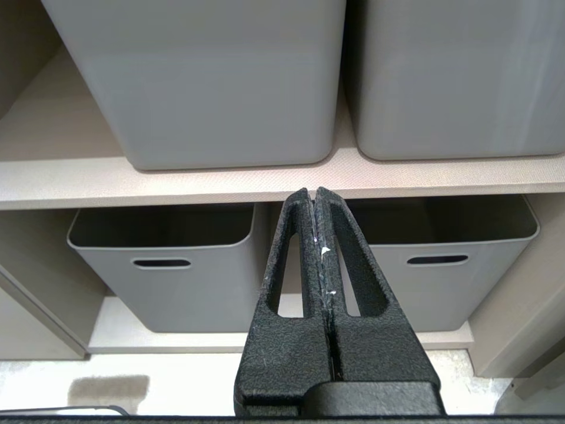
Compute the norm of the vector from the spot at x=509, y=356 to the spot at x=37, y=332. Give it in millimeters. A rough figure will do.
around 758 mm
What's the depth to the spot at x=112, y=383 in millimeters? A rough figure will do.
around 707 mm
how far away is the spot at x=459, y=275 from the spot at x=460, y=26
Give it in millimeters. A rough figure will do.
around 360 mm
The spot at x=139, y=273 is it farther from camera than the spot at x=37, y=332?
no
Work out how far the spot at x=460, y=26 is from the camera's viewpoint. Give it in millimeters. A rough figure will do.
around 291 mm
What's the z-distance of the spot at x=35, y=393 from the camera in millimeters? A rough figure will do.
around 704 mm
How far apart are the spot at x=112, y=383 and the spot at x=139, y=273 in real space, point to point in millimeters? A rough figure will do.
around 312 mm
